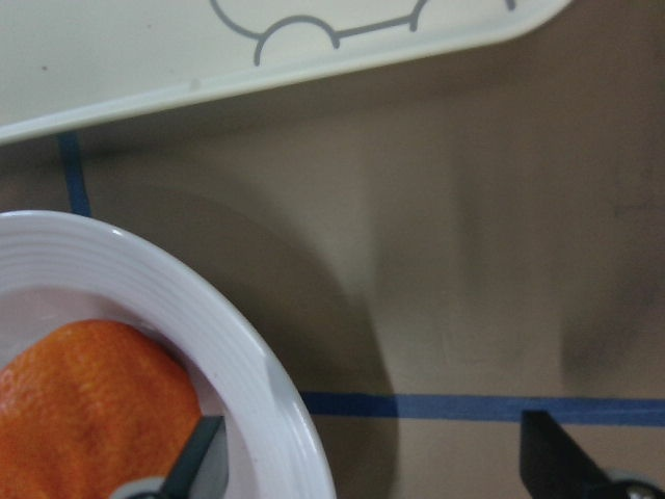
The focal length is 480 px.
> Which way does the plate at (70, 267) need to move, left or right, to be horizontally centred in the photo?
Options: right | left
right
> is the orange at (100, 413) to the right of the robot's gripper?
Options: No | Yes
No
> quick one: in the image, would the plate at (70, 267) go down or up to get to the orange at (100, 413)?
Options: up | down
down
